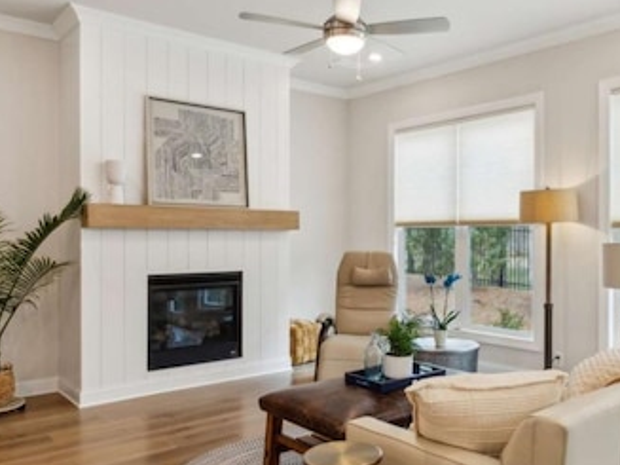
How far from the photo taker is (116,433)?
3.89 metres

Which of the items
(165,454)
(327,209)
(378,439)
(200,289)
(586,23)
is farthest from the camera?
(327,209)

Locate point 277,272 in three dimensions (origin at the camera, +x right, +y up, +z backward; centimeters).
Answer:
(-27, -37, -550)

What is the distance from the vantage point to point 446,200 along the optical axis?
560 cm

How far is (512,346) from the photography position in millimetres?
4893

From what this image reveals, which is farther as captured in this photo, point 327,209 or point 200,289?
point 327,209

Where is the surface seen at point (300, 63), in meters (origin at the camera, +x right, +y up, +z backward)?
(-0.07, 1.62, -5.78)

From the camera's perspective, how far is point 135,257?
4.82 metres

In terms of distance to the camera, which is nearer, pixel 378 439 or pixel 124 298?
pixel 378 439

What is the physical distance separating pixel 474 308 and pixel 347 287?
1.32 m

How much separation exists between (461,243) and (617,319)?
165cm

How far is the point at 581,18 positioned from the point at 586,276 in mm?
1961

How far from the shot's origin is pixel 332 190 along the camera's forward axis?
6664mm

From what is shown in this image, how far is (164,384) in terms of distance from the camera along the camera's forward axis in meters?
4.90

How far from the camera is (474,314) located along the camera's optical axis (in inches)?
210

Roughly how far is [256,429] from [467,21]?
3.35 m

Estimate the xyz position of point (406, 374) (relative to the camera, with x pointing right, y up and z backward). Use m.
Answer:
(0.53, -0.77, -3.12)

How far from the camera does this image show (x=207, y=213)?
4.97 meters

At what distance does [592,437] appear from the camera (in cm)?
147

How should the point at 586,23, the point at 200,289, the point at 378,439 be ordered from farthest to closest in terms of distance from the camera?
the point at 200,289 > the point at 586,23 > the point at 378,439

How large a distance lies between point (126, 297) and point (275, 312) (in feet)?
4.37

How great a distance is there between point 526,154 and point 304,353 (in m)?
2.76
